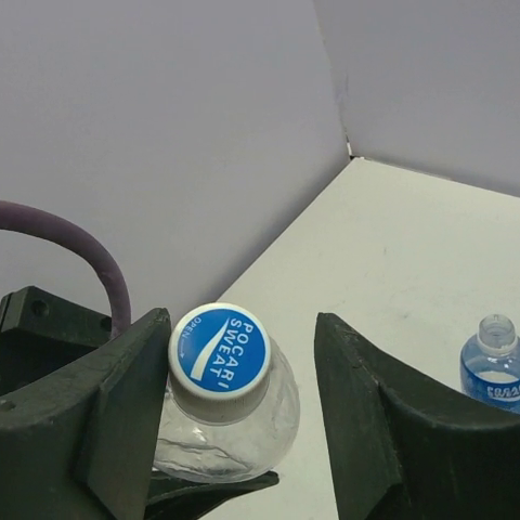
**Question:** What are the components, in cm, of the vector that starts at the fingertips and ends at the blue label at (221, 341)? Use camera axes x right, y down, z forward.
**Answer:** (-0.5, 0.5, -1.8)

**Question:** Tell me the x, y, z offset in cm from the gripper's fingertips to the bottle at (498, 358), along camera axes x right, y down, z forward.
**Answer:** (21.6, 6.6, 25.2)

